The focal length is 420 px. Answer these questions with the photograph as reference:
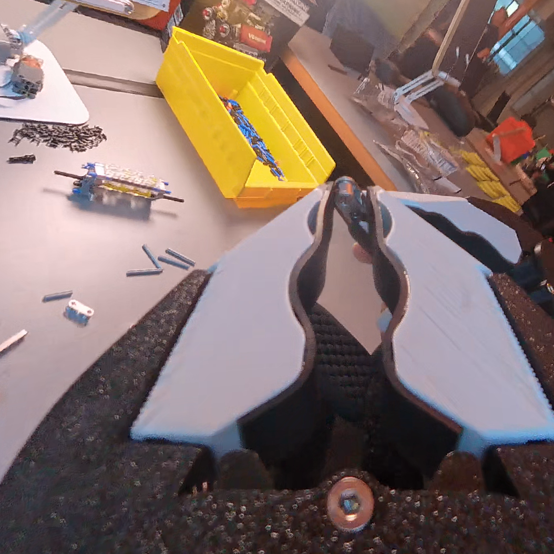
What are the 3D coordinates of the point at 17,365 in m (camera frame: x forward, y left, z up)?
(0.412, 0.207, -0.069)

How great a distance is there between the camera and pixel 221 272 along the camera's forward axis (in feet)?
0.333

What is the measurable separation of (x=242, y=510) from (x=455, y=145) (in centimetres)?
176.8

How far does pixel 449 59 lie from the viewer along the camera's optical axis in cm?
110.6

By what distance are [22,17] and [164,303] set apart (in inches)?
29.92

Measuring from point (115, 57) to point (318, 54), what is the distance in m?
0.487

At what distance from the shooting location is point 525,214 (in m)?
3.109

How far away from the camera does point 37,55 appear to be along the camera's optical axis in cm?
62.3

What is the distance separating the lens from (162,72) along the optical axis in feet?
2.434

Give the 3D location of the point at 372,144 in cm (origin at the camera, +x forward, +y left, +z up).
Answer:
(87.4, -21.4, 29.3)

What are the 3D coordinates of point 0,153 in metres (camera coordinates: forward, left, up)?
(0.515, 0.289, 0.139)

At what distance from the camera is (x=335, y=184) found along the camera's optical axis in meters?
0.135

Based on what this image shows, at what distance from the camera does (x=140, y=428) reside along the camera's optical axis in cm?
7.2

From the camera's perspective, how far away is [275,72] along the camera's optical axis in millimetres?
1007

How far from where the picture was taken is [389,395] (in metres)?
0.074
